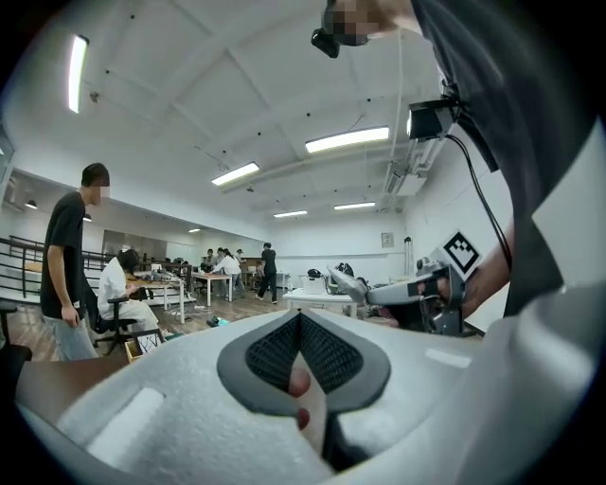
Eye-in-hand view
Input: quick q: the point at (315, 207) farther from cam than the point at (256, 113)? (Y/N)
Output: Y
Input: quick q: the point at (229, 152) farther from cam than the point at (322, 203)? (Y/N)
Output: N
Input: quick q: the point at (404, 295) farther from cam than the point at (403, 152)? (Y/N)
Output: N
Input: Depth of the point at (206, 134) from the viewer? No need to be exact.
Output: The point at (206, 134) sits about 8 feet away.
